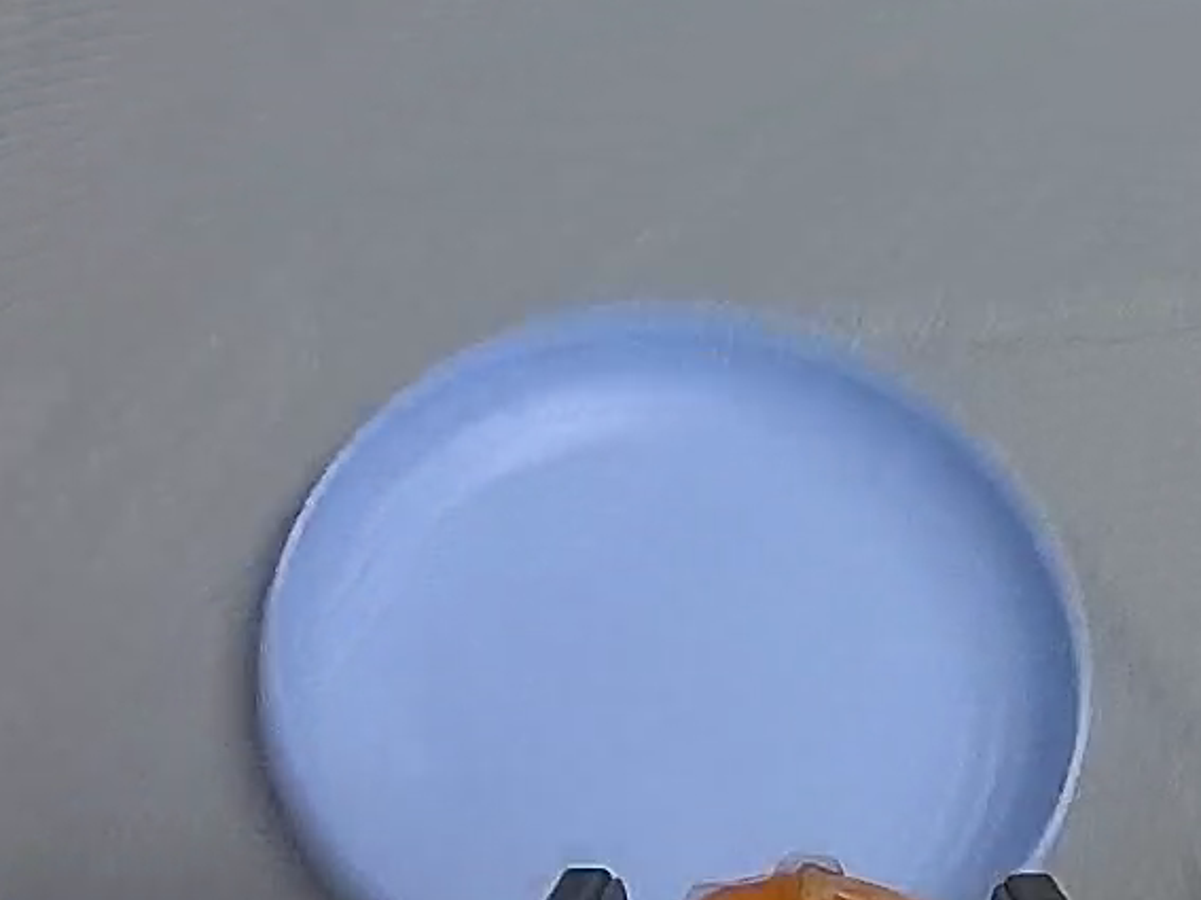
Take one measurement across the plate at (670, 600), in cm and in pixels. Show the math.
True size ≈ 20.3 cm
Edges: (257, 661), (1074, 596)
Size in pixels = √((1074 - 257)² + (661 - 596)²) = 820 px
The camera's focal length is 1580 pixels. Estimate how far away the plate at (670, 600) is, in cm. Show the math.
Distance from the camera = focal length · true size / size in pixels = 1580 · 20.3 / 820 = 39.1 cm
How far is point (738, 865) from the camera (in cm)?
36.7
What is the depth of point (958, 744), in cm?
39.0
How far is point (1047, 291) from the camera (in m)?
0.487
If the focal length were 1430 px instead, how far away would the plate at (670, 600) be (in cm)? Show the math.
Distance from the camera = focal length · true size / size in pixels = 1430 · 20.3 / 820 = 35.4 cm
